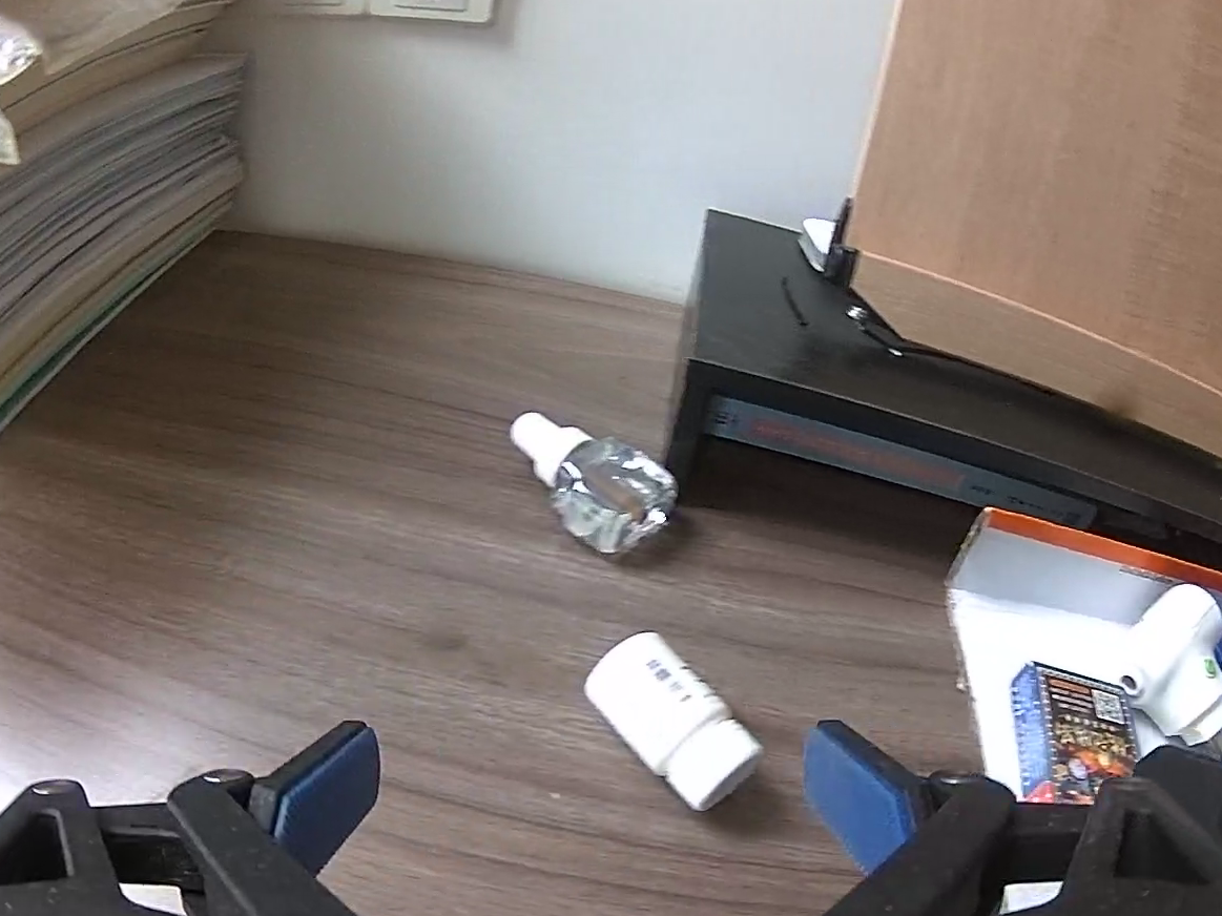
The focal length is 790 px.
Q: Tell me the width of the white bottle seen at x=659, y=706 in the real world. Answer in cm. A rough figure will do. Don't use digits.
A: three centimetres
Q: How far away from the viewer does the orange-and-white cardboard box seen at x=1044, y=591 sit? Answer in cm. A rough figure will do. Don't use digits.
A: thirty-four centimetres
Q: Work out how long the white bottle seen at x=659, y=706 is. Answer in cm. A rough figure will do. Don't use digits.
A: six centimetres
